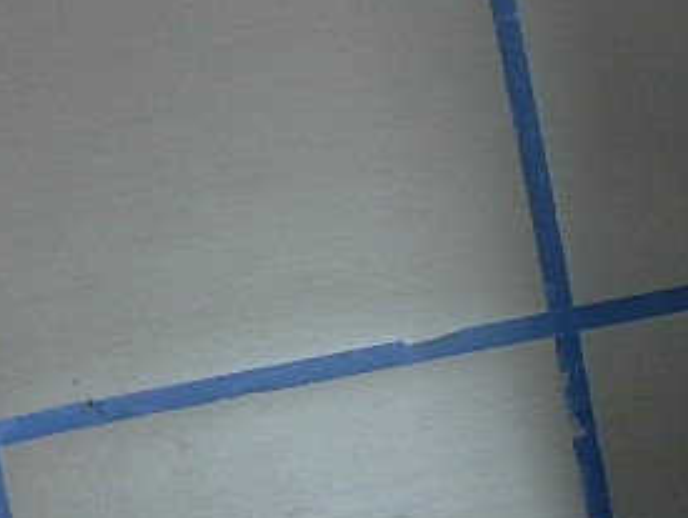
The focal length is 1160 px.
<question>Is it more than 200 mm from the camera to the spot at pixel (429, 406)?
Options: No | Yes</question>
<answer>Yes</answer>
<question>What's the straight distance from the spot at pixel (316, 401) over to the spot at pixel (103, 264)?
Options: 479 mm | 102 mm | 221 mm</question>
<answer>102 mm</answer>
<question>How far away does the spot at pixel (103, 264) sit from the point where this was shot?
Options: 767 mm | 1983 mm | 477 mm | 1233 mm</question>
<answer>477 mm</answer>
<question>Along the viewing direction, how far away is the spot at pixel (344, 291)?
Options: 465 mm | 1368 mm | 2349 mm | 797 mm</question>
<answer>465 mm</answer>
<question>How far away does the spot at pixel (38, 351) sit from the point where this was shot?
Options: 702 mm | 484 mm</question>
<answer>484 mm</answer>
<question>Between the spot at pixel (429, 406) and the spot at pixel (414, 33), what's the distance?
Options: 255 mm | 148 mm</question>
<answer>148 mm</answer>
